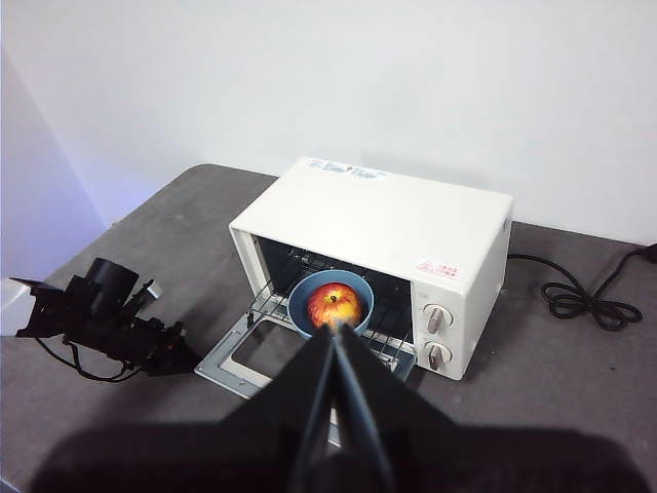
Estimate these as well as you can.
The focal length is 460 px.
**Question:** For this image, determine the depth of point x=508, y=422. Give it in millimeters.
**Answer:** About 614 millimeters from the camera.

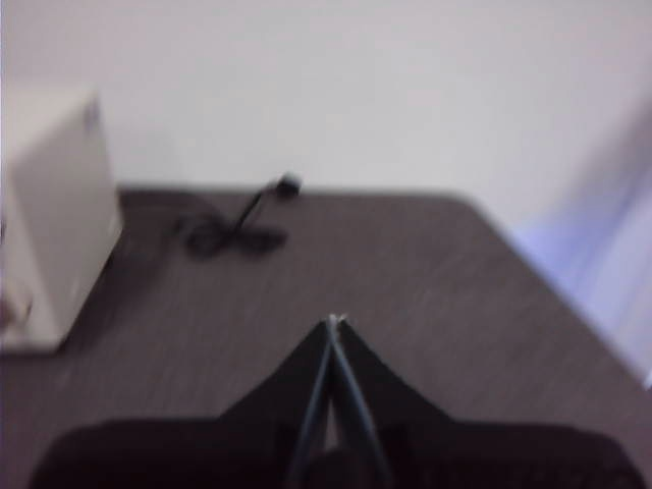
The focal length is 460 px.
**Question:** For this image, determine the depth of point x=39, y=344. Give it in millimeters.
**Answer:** About 385 millimeters from the camera.

